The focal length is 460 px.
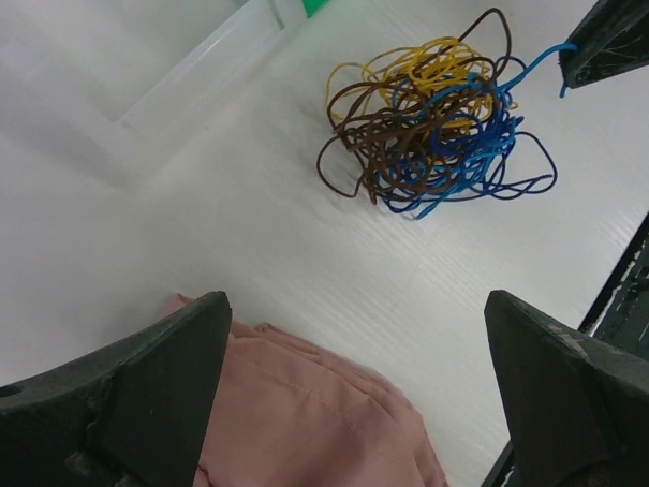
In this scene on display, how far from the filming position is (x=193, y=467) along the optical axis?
120 mm

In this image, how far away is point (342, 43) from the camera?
0.278 metres

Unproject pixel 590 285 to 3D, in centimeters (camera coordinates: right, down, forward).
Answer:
(18.7, 3.0, 31.0)

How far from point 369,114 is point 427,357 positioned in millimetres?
154

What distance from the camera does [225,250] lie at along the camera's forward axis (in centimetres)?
26.2

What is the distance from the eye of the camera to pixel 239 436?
24.9cm

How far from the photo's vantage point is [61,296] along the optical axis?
0.808 feet

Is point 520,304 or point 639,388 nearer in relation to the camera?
point 639,388

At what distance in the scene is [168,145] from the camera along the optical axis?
9.17 inches

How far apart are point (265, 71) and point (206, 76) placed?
0.172ft

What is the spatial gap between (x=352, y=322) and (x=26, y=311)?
0.169 m

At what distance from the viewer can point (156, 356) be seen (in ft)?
0.324

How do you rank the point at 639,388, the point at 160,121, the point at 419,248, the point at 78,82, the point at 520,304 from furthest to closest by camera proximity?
1. the point at 419,248
2. the point at 78,82
3. the point at 160,121
4. the point at 520,304
5. the point at 639,388

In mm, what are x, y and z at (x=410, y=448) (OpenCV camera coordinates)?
(48, 114, 253)

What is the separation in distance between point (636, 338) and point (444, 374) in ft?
0.501

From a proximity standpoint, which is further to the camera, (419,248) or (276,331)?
(419,248)

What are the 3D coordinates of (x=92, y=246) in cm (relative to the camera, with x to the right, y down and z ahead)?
(-11.9, 0.1, 24.9)

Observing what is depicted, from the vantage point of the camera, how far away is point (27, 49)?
0.576 ft

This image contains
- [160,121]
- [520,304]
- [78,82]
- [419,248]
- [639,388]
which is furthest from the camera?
[419,248]

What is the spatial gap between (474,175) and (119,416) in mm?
207

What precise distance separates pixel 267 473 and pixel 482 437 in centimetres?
13.8

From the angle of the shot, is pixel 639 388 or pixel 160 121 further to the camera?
pixel 160 121

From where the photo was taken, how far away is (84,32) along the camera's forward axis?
24.8 centimetres
